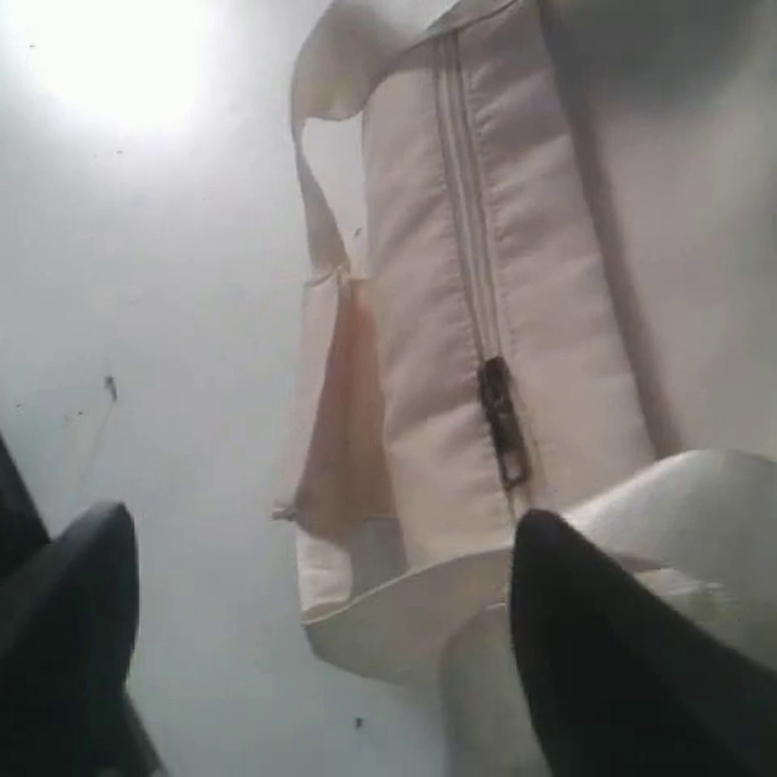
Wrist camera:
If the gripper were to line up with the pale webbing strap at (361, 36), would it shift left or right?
From what I can see, right.
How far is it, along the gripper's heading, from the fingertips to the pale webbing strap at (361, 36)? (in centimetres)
22.0 centimetres ahead.
